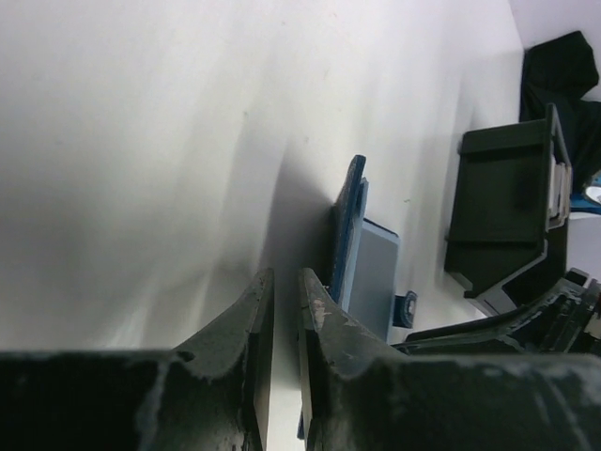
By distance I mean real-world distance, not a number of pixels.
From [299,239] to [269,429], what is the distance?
0.307 ft

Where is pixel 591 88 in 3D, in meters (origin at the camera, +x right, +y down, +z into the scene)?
(0.462, -0.218, 0.652)

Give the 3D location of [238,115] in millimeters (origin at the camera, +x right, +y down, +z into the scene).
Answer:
(-27, -49, 179)

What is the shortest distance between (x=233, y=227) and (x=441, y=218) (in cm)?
24.1

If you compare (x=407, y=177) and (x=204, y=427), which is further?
(x=407, y=177)

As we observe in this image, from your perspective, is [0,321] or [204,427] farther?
[0,321]

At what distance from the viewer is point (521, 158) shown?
359mm

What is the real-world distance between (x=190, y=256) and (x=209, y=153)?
43 mm

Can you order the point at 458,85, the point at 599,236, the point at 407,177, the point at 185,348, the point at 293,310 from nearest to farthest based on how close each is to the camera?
1. the point at 185,348
2. the point at 293,310
3. the point at 407,177
4. the point at 458,85
5. the point at 599,236

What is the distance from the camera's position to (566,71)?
1.973ft

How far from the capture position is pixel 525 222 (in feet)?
1.085

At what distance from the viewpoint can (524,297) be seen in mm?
398

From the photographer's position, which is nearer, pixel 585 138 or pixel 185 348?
pixel 185 348

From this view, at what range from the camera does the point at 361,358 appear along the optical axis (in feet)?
0.239

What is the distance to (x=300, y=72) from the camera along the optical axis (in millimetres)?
212

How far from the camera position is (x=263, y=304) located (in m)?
0.108

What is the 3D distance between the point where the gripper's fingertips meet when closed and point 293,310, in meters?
0.063

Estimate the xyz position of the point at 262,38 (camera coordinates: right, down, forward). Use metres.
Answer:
(-0.018, -0.089, 0.191)

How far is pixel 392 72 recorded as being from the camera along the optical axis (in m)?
0.292

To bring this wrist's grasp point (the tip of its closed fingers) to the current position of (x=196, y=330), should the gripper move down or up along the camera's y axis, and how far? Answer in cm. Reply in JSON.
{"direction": "down", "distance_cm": 2.3}

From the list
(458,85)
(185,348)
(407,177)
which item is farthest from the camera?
(458,85)

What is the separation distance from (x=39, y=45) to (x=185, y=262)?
0.279 feet

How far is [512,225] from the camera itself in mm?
336

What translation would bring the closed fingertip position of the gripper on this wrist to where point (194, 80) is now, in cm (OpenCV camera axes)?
(-3.7, -7.7, 1.2)

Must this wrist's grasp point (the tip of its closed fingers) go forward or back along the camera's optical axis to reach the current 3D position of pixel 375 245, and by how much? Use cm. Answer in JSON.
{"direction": "forward", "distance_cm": 7.7}

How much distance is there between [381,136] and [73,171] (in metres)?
0.204

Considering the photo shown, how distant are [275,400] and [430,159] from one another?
0.775 ft
